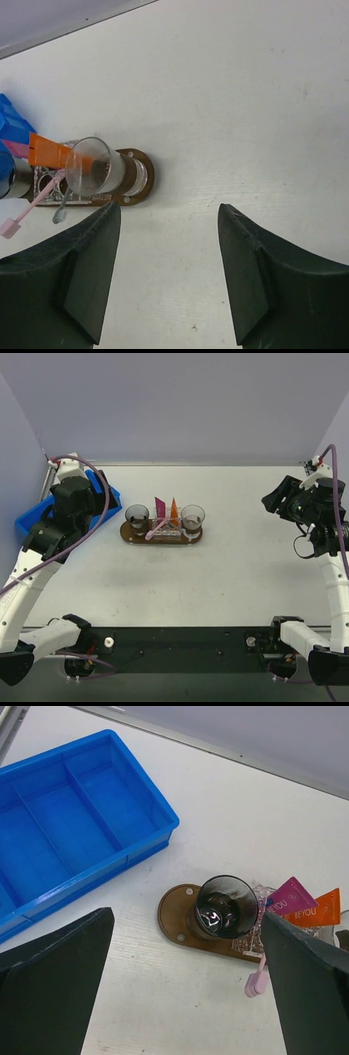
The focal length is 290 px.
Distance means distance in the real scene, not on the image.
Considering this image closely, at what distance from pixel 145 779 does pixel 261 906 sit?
26.2 centimetres

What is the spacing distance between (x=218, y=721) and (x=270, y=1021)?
0.559 meters

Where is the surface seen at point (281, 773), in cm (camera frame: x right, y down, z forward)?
(23.5, -23.7, 61.4)

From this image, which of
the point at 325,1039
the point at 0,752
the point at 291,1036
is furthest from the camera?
the point at 0,752

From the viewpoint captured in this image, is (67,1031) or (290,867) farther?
(290,867)

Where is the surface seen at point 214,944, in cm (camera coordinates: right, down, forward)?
(6.4, 10.1, 44.9)

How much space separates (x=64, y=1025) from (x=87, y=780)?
0.495 meters

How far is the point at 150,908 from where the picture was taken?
18.74 inches

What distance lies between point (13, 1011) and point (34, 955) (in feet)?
0.058

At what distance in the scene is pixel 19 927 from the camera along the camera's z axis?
16.53 inches

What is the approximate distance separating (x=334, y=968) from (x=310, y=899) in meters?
0.288

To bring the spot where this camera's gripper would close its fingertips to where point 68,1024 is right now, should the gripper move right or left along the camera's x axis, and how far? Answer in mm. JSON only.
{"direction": "left", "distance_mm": 44}

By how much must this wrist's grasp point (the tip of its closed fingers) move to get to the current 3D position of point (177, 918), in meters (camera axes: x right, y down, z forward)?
(-0.002, 0.040, 0.302)

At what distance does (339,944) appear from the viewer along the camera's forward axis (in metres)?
0.438

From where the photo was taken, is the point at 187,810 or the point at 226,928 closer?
the point at 226,928

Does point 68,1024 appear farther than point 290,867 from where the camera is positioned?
No

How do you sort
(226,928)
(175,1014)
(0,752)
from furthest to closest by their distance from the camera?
(0,752) → (175,1014) → (226,928)

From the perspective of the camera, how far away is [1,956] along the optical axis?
0.294 ft

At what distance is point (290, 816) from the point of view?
582 mm

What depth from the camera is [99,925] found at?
0.132 metres

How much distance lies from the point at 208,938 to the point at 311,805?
0.388m

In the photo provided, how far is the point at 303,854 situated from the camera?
0.560m

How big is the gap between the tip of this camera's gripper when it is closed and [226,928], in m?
0.267

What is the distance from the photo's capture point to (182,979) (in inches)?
17.74

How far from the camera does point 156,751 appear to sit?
0.573 meters

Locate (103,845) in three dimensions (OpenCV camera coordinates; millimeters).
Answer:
(-118, -59, 490)

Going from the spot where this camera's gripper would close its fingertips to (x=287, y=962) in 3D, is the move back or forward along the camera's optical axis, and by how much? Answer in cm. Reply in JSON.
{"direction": "back", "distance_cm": 4.6}
